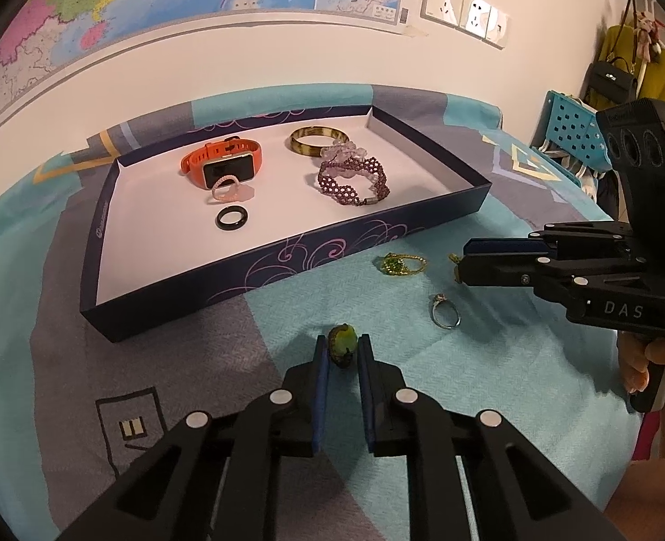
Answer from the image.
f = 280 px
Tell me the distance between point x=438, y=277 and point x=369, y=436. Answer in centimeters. 12.0
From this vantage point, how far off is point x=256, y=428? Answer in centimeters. 6.4
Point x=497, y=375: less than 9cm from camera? No
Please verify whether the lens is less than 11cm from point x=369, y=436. Yes
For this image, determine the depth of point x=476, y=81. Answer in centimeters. 41.0
